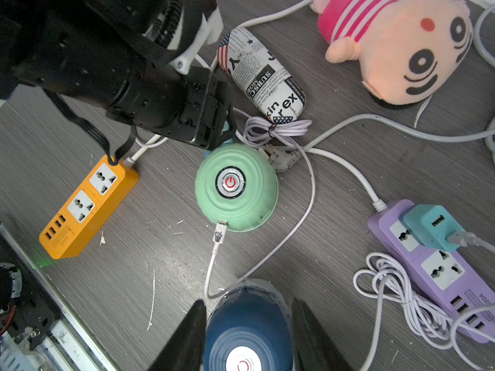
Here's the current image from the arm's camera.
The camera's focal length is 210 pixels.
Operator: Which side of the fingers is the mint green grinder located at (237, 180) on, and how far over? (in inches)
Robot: 0.6in to the left.
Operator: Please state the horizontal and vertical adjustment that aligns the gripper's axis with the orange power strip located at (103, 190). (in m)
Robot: 0.217m to the left and 0.049m down.
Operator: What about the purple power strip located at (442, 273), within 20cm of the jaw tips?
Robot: No.
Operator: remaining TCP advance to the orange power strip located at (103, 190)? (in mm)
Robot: Approximately 209mm.
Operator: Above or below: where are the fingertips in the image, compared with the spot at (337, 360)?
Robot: Above.
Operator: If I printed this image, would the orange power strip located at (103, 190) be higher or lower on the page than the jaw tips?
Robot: Higher.
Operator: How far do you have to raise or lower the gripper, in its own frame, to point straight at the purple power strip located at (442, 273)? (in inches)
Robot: 3.8in down.
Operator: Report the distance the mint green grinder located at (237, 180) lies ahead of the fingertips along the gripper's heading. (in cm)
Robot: Approximately 11.3cm.
